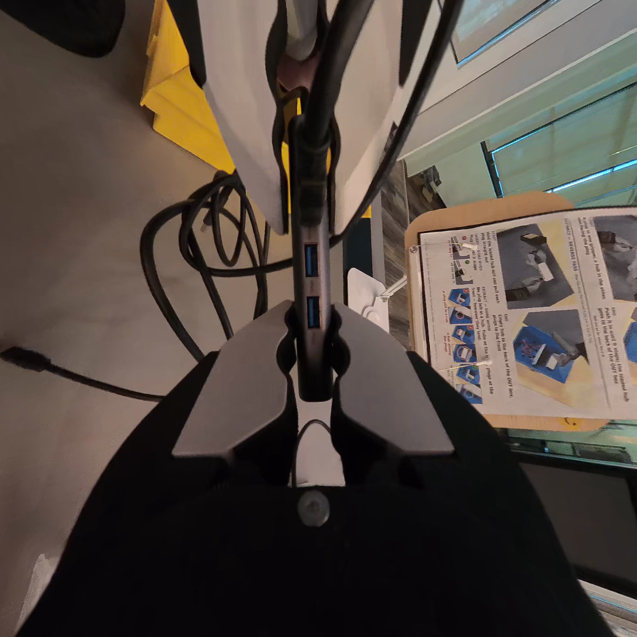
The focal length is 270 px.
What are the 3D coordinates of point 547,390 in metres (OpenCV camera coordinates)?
(0.300, 0.094, 0.355)

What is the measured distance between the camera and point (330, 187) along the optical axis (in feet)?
0.35

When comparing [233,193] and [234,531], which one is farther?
[233,193]

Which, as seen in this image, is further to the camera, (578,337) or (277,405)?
(578,337)

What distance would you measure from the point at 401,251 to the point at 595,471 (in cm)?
241.4

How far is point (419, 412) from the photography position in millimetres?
73

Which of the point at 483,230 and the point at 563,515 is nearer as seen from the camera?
the point at 483,230

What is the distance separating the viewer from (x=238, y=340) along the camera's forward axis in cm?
10.1

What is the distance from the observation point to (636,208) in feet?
1.25

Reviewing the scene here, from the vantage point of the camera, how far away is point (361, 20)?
61mm

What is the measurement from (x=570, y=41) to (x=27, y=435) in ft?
12.54

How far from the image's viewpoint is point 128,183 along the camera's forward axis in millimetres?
260

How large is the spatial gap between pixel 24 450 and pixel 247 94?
0.26 m

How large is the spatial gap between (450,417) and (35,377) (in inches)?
10.57

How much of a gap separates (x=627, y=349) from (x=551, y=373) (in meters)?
0.09

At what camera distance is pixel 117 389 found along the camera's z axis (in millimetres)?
223

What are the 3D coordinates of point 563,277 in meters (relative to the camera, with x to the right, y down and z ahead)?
(0.340, -0.056, 0.376)

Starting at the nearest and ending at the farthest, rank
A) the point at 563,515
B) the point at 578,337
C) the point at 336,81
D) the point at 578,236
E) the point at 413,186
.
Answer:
the point at 336,81 → the point at 578,337 → the point at 578,236 → the point at 563,515 → the point at 413,186

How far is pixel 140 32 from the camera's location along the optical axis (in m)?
0.29

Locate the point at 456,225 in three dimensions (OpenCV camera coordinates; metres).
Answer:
(0.224, -0.151, 0.441)

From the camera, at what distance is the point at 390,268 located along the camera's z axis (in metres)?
2.53

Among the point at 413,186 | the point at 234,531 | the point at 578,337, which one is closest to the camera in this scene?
the point at 234,531

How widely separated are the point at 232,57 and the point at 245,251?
0.895ft
